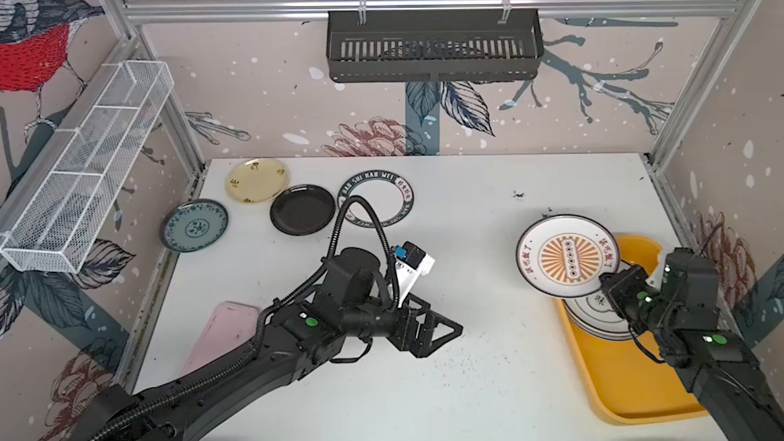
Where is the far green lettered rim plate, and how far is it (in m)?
(403, 187), 1.159 m
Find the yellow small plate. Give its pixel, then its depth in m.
(266, 179), 1.185 m
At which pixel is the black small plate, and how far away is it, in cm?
(304, 209), 110.1 cm
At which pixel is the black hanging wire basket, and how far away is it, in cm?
(505, 44), 95.0 cm
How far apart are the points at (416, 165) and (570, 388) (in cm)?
62.3
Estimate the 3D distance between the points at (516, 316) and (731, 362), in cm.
43.2
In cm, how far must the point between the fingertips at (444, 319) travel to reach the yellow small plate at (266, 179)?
62.5
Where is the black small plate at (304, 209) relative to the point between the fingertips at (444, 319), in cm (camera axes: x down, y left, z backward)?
-17.0, 29.0, -33.2
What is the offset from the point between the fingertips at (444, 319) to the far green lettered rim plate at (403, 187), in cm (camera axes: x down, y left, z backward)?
-22.1, 6.4, -38.9
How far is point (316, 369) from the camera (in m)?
0.62
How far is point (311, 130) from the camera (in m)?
1.20
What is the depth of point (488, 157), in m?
1.24
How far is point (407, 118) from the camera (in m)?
1.19
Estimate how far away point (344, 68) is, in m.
0.92
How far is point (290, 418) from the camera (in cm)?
84.2
